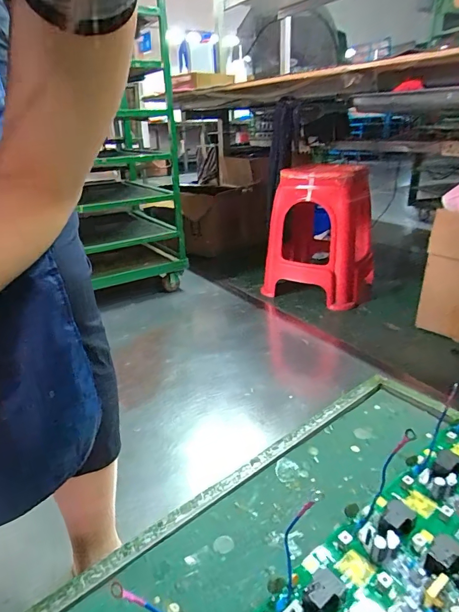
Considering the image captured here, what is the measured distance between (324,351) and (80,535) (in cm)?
98.6

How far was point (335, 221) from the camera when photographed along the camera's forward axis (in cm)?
141.7

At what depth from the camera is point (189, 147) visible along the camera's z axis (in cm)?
271.3

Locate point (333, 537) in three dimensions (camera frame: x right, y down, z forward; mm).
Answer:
(110, 244, 415)

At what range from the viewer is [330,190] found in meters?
1.394

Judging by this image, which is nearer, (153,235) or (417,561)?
(417,561)

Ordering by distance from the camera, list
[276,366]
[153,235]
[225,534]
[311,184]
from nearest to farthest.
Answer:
[225,534] < [311,184] < [276,366] < [153,235]

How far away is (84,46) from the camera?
8.66 inches

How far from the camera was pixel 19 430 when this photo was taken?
14.56 inches

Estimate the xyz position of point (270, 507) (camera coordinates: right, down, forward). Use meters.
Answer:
(0.047, 0.231, 0.453)

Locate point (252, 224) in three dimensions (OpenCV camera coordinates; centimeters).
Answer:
(12.0, -41.8, 202.5)

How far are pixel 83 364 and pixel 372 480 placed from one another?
368 millimetres

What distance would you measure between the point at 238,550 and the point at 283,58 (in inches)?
110.37

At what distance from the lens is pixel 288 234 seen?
6.050 ft

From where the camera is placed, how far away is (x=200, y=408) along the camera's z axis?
984mm

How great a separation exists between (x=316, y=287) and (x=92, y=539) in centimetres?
115.1

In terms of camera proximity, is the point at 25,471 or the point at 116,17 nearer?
the point at 116,17

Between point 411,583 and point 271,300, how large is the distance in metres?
1.284

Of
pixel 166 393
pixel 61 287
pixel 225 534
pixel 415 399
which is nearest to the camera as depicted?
pixel 61 287

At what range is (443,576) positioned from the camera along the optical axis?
35.3cm

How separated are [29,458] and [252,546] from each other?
24.1 cm

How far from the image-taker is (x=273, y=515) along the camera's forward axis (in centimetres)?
44.4

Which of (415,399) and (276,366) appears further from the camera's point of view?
(276,366)
